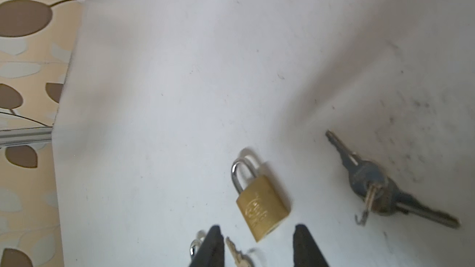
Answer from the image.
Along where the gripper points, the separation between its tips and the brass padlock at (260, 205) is 3 cm.
